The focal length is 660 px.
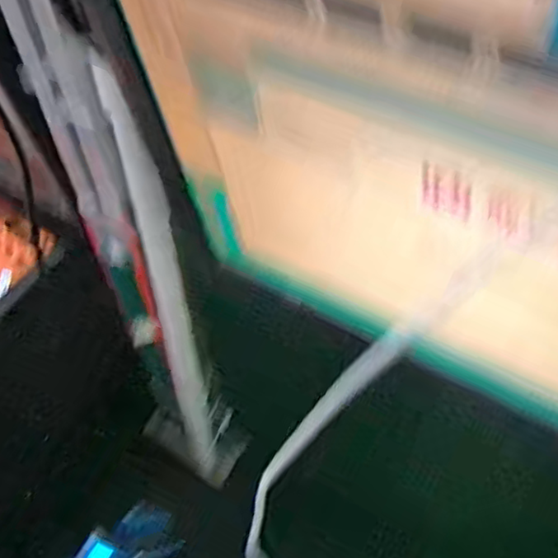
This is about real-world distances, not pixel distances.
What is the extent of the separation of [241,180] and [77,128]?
121mm

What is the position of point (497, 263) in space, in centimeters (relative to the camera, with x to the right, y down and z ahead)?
(9.3, -0.7, 29.1)

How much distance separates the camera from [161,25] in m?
0.244

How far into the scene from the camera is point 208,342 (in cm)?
64.9

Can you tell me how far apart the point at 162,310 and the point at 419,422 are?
0.236 metres

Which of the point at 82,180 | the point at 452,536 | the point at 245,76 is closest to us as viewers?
the point at 245,76

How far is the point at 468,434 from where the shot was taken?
56.4 cm

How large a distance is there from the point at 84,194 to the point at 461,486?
381mm

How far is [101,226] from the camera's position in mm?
471

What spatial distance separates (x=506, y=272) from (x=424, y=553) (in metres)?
0.347

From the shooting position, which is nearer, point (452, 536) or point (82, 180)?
point (82, 180)

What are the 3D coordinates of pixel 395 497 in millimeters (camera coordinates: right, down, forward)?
(95, 181, 564)

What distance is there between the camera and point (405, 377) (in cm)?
56.2

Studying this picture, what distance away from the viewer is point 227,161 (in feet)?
1.043

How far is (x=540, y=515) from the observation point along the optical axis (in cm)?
54.5

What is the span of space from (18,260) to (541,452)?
1.742 feet

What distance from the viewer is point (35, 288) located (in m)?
0.650

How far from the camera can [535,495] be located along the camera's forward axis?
0.547m

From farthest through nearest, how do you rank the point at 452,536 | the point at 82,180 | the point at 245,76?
the point at 452,536
the point at 82,180
the point at 245,76

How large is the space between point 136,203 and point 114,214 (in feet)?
0.103

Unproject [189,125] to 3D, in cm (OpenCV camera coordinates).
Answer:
(-4.2, -7.2, 30.5)
